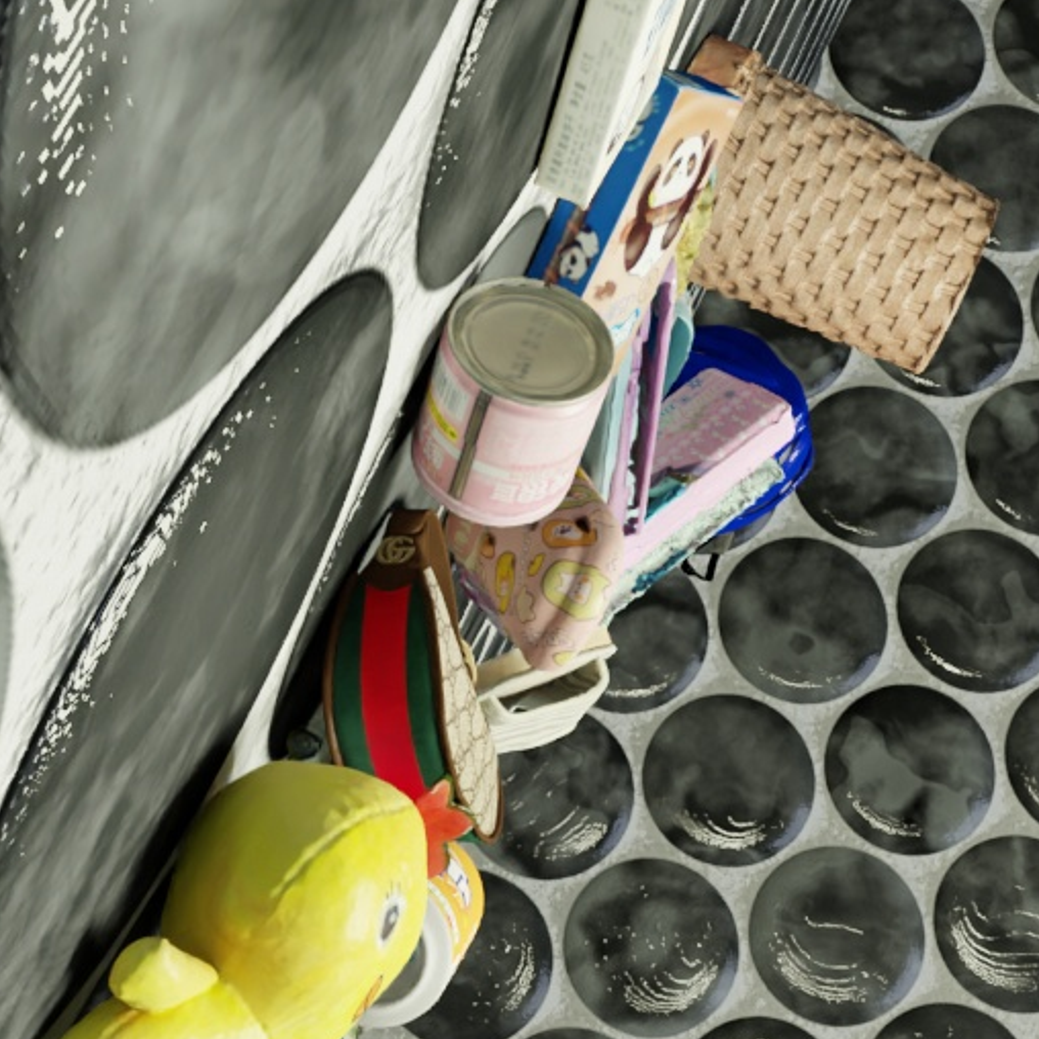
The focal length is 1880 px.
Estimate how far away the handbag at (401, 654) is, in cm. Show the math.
Edges: (394, 508), (479, 837)
Actual size ~ 15.1 cm
Size in the image = sqrt((479 - 394)**2 + (837 - 508)**2) = 340 px
Distance from the camera = focal length * actual size / size in the image = 1880 * 15.1 / 340 = 83.5 cm
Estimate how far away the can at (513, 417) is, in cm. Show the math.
Edges: (542, 282), (473, 523)
Actual size ~ 9.8 cm
Size in the image = sqrt((542 - 473)**2 + (523 - 282)**2) = 251 px
Distance from the camera = focal length * actual size / size in the image = 1880 * 9.8 / 251 = 73.4 cm
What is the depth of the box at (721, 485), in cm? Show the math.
Edges: (711, 367), (594, 635)
Actual size ~ 18.6 cm
Size in the image = sqrt((711 - 594)**2 + (635 - 367)**2) = 292 px
Distance from the camera = focal length * actual size / size in the image = 1880 * 18.6 / 292 = 119.8 cm
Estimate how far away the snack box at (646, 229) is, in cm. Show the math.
Edges: (724, 88), (575, 296)
Actual size ~ 12.1 cm
Size in the image = sqrt((724 - 575)**2 + (296 - 88)**2) = 256 px
Distance from the camera = focal length * actual size / size in the image = 1880 * 12.1 / 256 = 88.9 cm
